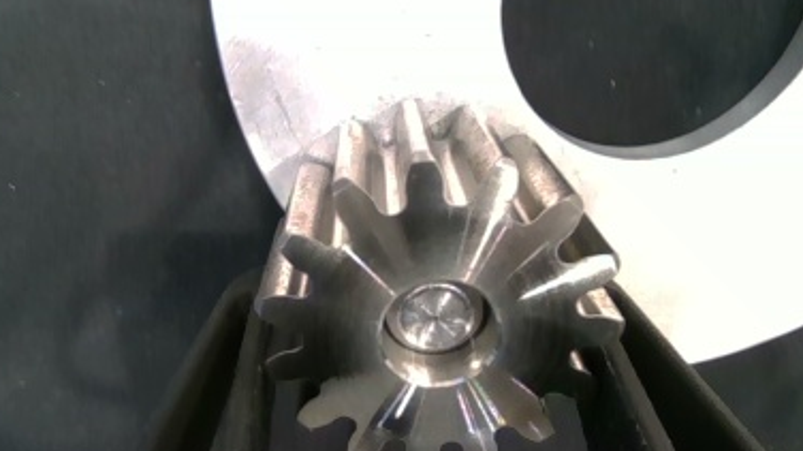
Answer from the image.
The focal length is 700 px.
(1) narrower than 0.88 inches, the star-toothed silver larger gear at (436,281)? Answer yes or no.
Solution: no
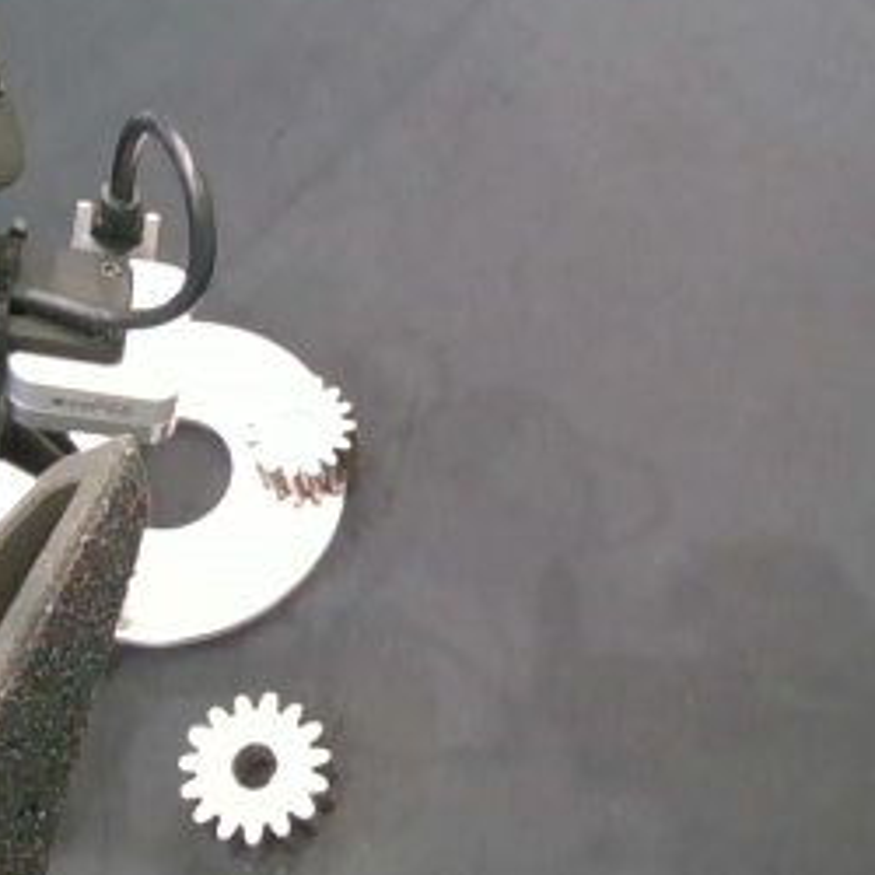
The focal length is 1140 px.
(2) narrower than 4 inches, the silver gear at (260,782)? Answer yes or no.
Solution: yes
